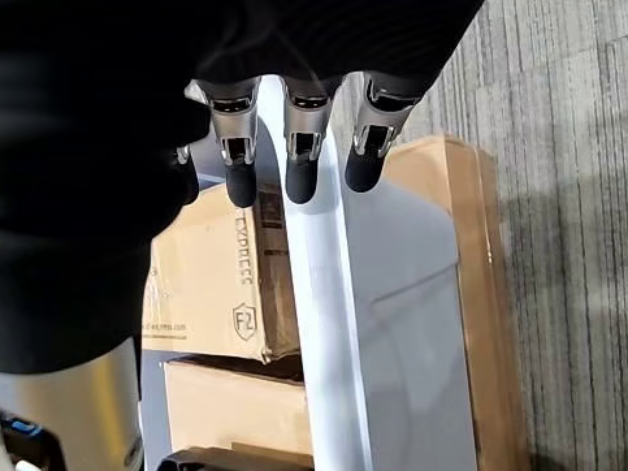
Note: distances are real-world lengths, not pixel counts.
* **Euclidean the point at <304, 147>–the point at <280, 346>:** 15cm
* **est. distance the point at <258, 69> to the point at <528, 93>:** 58cm
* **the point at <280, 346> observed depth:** 26cm
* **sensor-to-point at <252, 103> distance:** 13cm
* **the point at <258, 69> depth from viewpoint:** 8cm
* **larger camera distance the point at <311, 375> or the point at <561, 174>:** the point at <561, 174>
